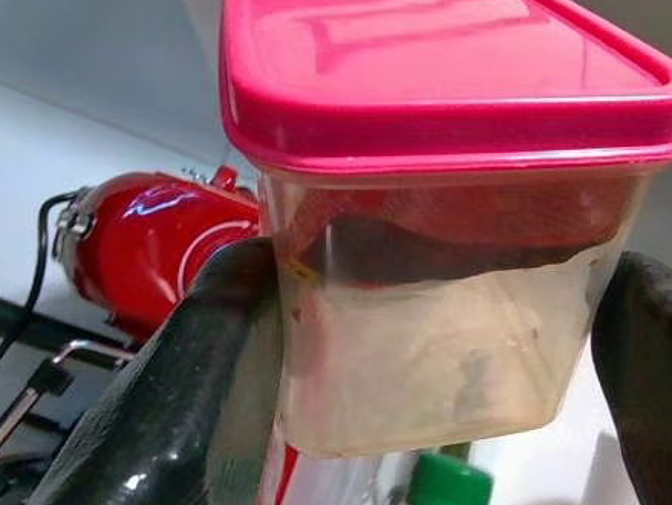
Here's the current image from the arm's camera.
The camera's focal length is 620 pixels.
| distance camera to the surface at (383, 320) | 3.6 inches |
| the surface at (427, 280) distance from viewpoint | 3.4 inches |
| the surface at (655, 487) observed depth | 3.0 inches |
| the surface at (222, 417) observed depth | 2.6 inches |
